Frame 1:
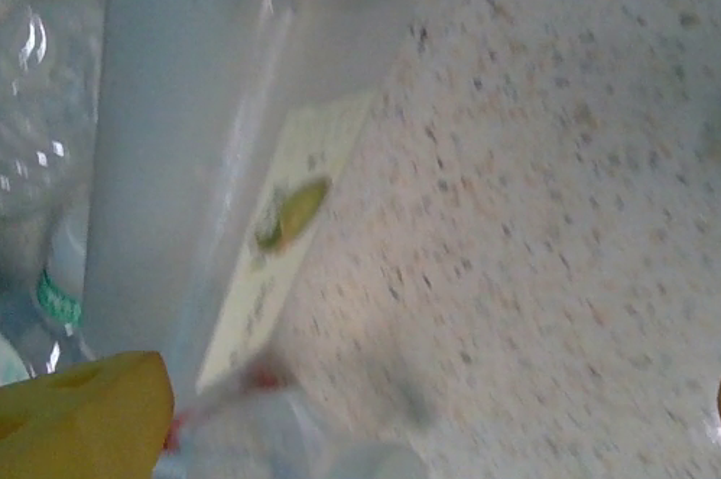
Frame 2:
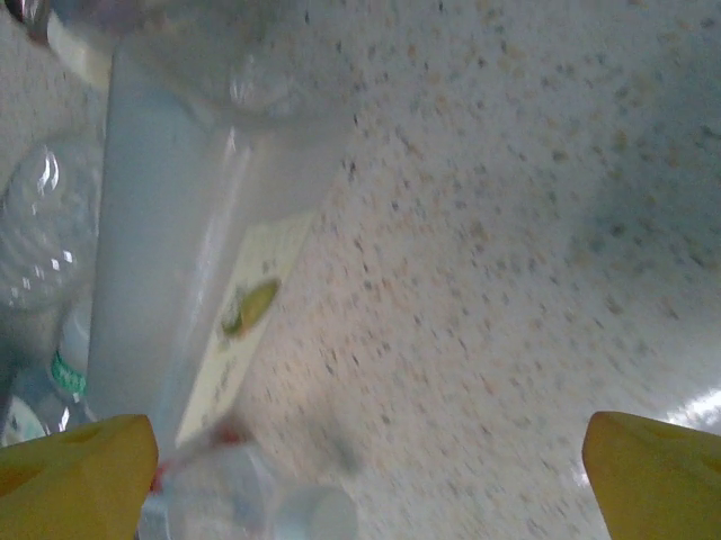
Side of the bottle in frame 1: left.
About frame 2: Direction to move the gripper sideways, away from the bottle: right.
